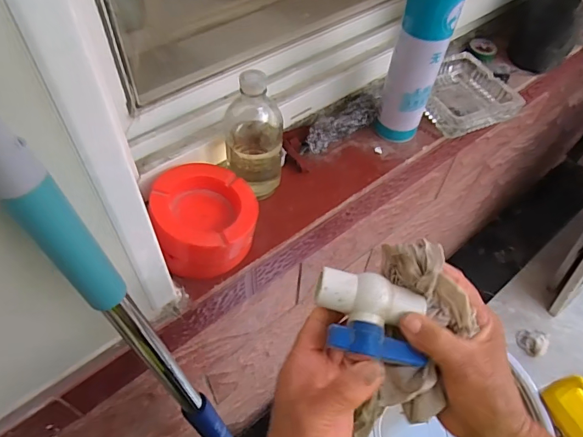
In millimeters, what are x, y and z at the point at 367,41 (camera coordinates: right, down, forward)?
(124, -288, 700)

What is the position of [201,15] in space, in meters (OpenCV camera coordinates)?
(-0.462, -1.041, 2.204)

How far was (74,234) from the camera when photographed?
0.278 metres

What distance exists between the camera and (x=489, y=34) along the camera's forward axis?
90.2cm

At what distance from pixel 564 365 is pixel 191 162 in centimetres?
155.6

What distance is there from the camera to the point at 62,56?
23.1cm

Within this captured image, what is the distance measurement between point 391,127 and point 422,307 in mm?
407

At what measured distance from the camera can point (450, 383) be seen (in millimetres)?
280

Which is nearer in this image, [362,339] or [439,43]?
[362,339]

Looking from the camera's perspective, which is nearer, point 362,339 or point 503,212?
point 362,339

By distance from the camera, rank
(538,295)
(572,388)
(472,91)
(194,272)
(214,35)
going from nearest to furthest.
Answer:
(194,272) < (472,91) < (572,388) < (538,295) < (214,35)

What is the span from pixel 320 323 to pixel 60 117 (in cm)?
21.4

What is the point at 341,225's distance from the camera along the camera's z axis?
2.103ft

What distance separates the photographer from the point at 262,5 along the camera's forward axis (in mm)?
2412

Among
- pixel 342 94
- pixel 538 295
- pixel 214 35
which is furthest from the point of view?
pixel 214 35

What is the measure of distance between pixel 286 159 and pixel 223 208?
0.145m

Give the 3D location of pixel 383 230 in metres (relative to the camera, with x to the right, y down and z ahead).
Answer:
(0.179, 0.024, 0.840)

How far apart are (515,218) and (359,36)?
155.5 cm

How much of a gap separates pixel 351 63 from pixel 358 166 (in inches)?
7.36

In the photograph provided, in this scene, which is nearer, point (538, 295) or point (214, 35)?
point (538, 295)

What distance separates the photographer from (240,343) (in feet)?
2.398

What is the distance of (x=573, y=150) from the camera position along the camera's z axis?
2.099m

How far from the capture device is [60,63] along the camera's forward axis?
0.233 meters
